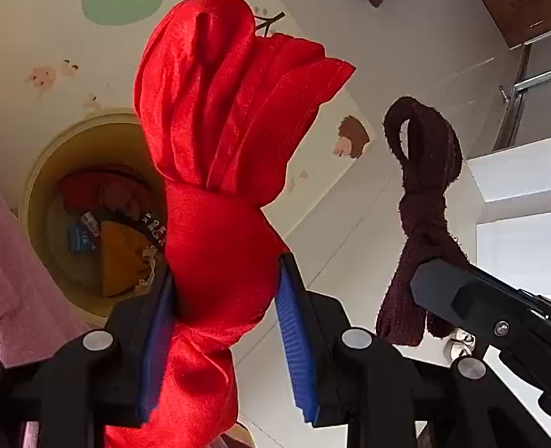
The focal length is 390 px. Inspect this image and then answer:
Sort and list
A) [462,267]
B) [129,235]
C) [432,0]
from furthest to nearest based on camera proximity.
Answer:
[432,0]
[129,235]
[462,267]

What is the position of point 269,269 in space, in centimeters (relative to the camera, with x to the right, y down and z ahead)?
(-0.2, 1.3, 11.1)

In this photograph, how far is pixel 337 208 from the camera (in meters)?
1.010

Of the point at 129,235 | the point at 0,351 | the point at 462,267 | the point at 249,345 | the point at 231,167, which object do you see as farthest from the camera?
the point at 249,345

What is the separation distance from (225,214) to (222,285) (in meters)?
0.020

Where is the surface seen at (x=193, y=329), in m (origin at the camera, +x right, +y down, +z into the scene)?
(-0.024, 0.032, 0.113)

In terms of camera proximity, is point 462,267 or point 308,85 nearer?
point 308,85

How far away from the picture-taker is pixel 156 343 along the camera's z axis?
84 millimetres

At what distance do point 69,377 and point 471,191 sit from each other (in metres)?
1.571

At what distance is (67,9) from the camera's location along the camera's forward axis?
653 mm

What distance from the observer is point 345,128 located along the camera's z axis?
3.380ft

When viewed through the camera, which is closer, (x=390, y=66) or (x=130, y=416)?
(x=130, y=416)

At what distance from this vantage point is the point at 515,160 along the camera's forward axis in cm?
123.4

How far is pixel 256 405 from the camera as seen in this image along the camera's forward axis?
0.853 m

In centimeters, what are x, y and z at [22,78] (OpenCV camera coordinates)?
(-49.4, -27.4, 60.5)

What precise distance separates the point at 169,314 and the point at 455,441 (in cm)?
7.7

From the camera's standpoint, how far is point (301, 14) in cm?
100.9

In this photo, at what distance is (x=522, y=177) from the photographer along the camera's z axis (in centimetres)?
125.8

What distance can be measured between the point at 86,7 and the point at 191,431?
0.866 meters

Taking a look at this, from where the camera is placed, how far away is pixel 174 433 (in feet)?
0.365

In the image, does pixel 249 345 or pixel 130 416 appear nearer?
pixel 130 416

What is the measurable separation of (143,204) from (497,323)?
623mm

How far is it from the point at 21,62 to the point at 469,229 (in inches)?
59.58
